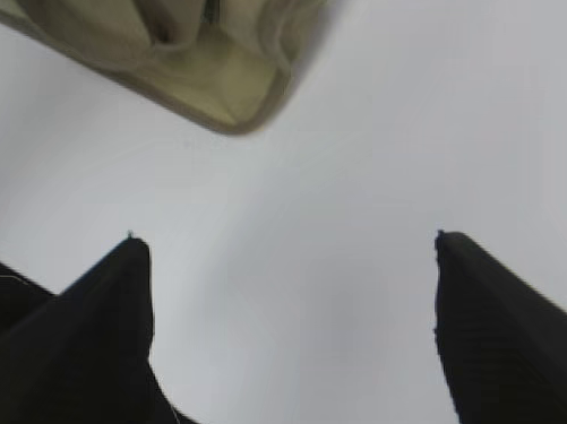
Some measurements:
(1) End effector frame, image vertical: up or down toward the bag at column 192, row 9?
Solution: Needs to go up.
(2) Where does the bag at column 192, row 9 sit laterally compared with the fingertips? No need to be exact.
Solution: About 5 cm left, I think.
(3) Tell me the along-axis distance from the gripper's tips to the bag at column 192, row 9. No need to be exact.
Solution: 20 cm more.
